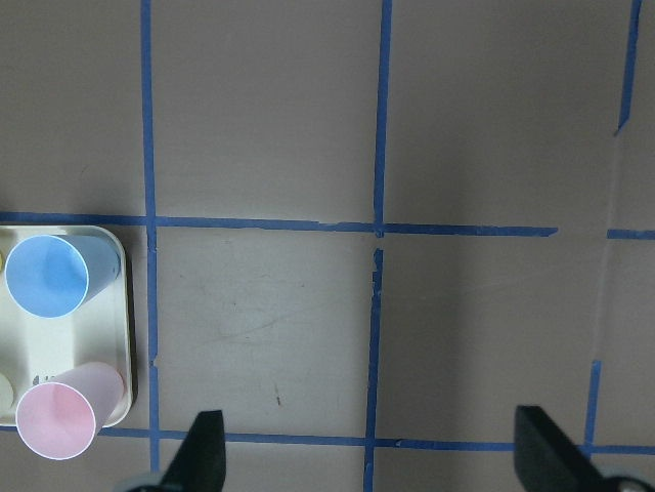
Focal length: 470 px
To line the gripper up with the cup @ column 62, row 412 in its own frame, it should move 0.282m to the left and 0.141m down.
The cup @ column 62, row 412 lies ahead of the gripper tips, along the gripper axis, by 0.296m.
